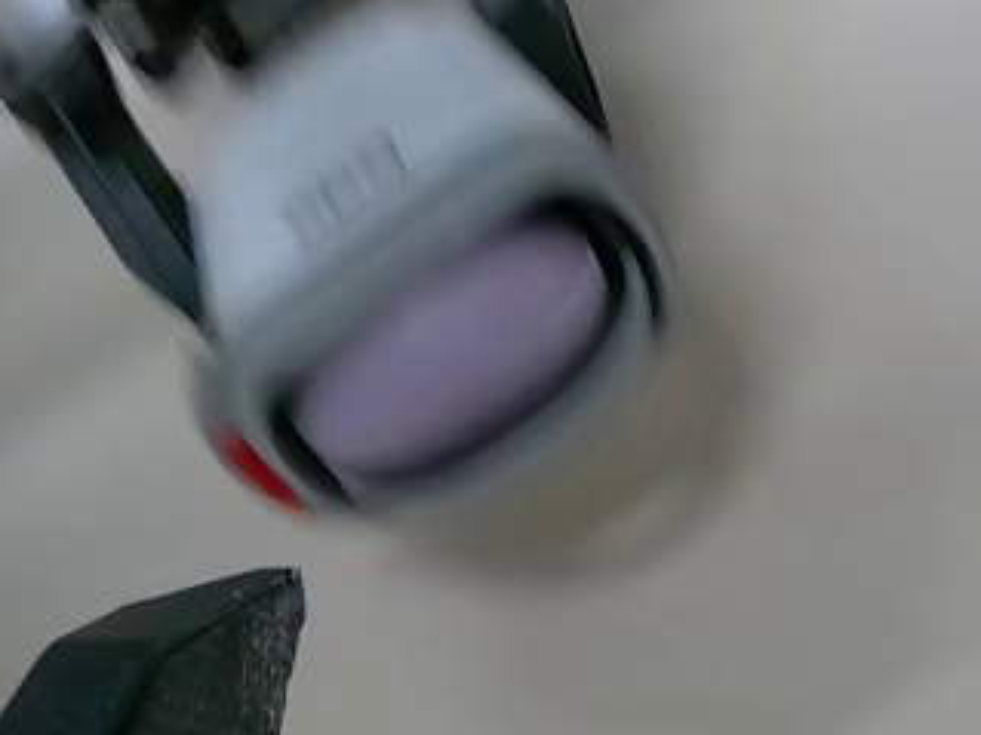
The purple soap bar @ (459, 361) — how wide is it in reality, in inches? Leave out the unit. 0.9
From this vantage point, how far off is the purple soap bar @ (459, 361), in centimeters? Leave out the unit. 16.9
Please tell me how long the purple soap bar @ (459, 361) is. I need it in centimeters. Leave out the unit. 4.8
